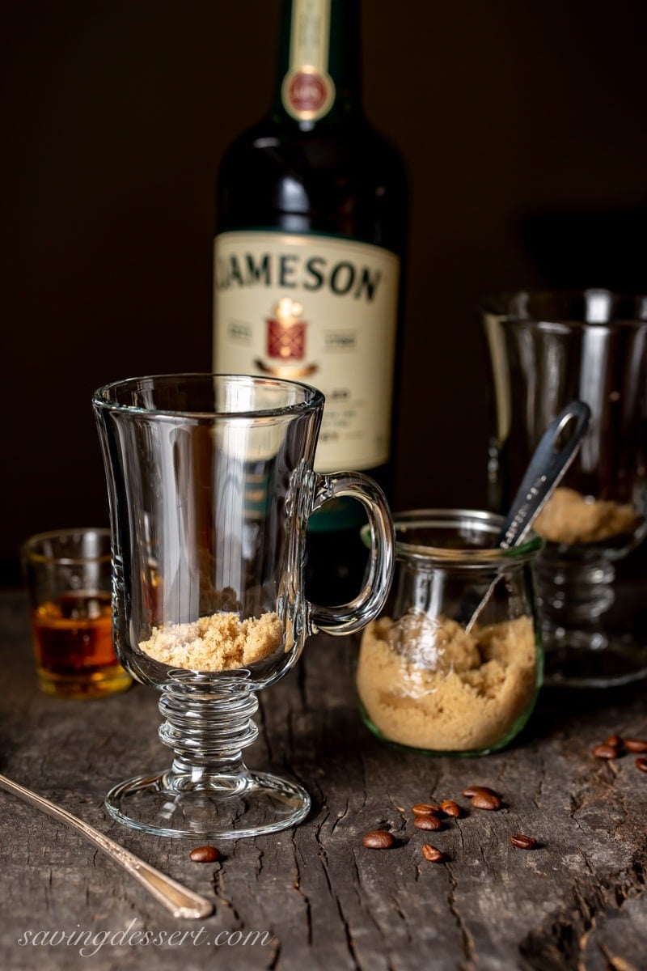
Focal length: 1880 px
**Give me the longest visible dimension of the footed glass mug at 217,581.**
approx. 14.3 centimeters

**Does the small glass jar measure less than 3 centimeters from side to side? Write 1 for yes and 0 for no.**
0

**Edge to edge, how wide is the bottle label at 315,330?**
approx. 8.1 centimeters

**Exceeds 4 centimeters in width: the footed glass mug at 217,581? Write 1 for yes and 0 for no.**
1

